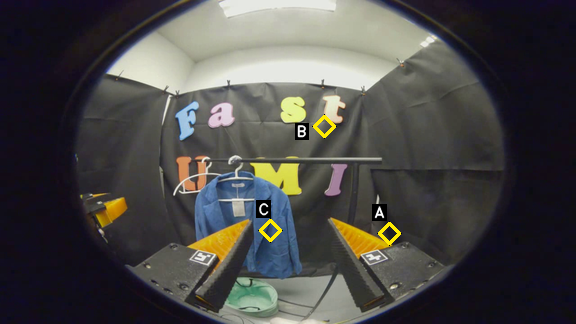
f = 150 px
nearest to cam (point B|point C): point C
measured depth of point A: 78 centimeters
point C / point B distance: 92 centimeters
